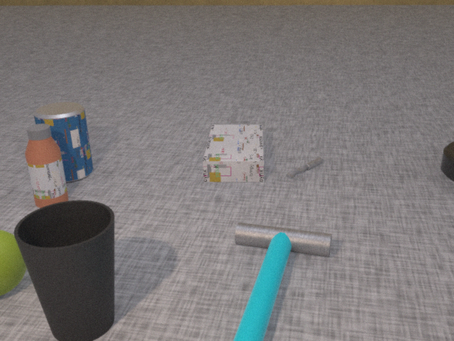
Question: Tell me how far into the scene the hammer at [272, 269] sits, measured from the camera. Use inches. Answer in JSON.
Answer: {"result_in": 20.2}

Question: Which is farther from the spot the photo was taken from, pixel [89, 290] or the can at [69, 137]? Answer in JSON.
Answer: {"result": "can at [69, 137]"}

Question: Depth-wise, the box at [234, 153] or the cup at [72, 269]: which comes first? Answer in JSON.
Answer: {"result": "cup"}

Question: Estimate depth: pixel [111, 241]. Use inches. Answer in JSON.
Answer: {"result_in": 17.3}

Question: Report the depth value at pixel [372, 190]. Use inches. Answer in JSON.
Answer: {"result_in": 28.5}

